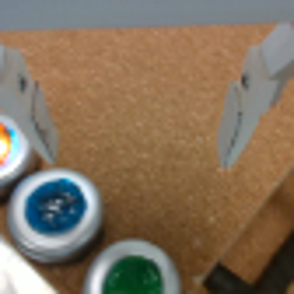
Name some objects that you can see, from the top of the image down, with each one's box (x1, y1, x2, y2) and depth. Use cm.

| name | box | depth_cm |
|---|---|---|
| silver jar with blue lid | [0, 116, 38, 200] | 28.6 |
| silver jar with blue lid | [7, 168, 102, 262] | 26.0 |
| silver jar with blue lid | [84, 238, 182, 294] | 25.1 |
| black plastic part | [203, 266, 256, 294] | 35.1 |

